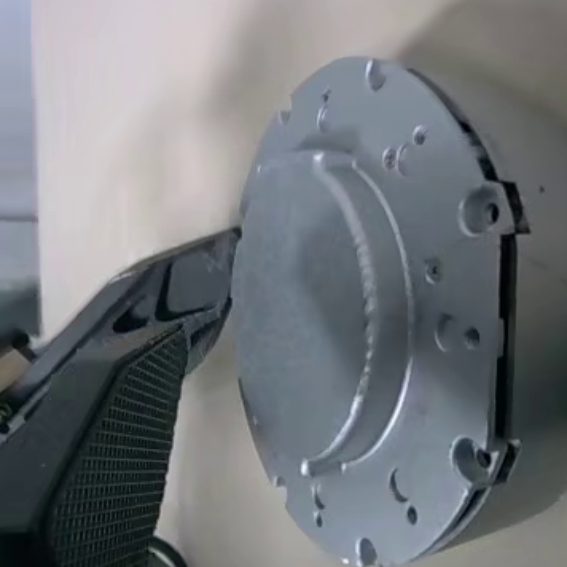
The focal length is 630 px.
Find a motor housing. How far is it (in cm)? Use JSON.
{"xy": [547, 289], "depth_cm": 8.3}
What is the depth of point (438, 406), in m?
0.088
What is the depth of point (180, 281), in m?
0.163
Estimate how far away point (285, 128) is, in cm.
12.7
